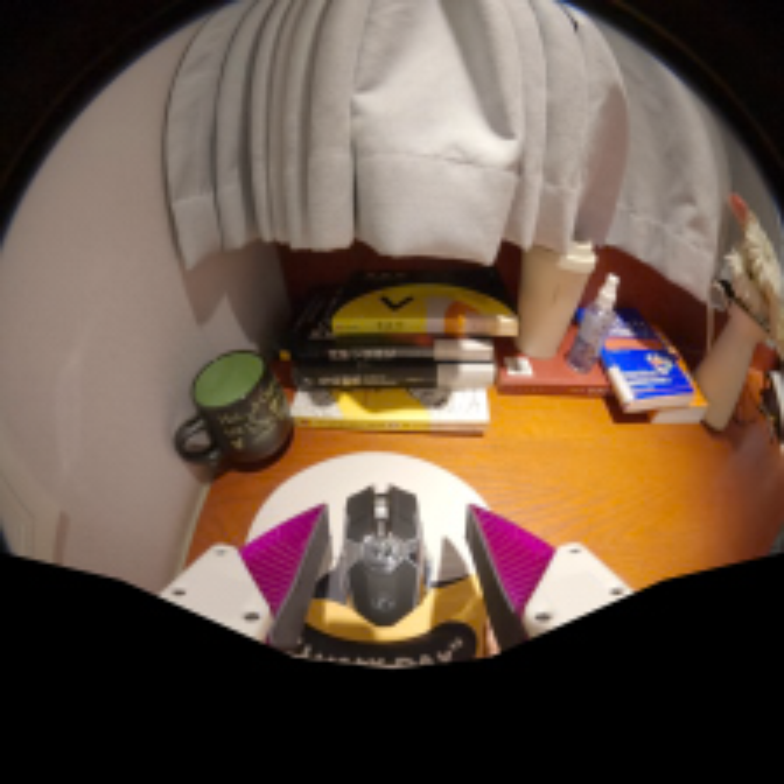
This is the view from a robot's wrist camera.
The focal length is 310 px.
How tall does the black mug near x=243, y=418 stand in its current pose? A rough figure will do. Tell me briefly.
I'd say 10 cm.
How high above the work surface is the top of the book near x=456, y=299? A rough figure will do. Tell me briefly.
It reaches 10 cm.
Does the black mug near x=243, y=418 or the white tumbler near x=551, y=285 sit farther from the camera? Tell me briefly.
The farther one is the white tumbler.
